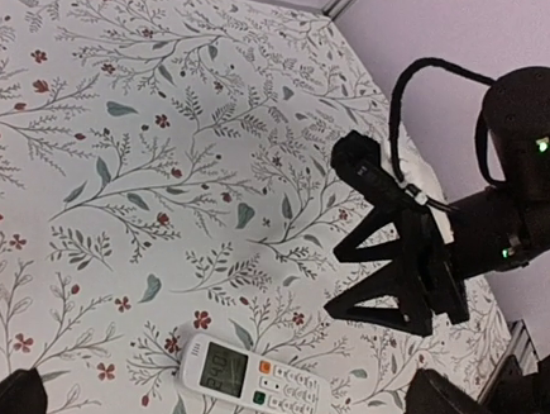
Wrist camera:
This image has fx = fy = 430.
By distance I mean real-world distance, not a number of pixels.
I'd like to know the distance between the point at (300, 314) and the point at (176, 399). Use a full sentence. As the crow flies, the point at (300, 314) to the point at (176, 399) is 15.4 centimeters.
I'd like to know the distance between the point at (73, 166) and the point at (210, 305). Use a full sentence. As the crow flies, the point at (73, 166) to the point at (210, 305) is 16.5 centimeters.
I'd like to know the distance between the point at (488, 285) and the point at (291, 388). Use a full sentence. As the crow flies, the point at (488, 285) to the point at (291, 388) is 51.0 centimeters.
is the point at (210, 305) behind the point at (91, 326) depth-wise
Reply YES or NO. YES
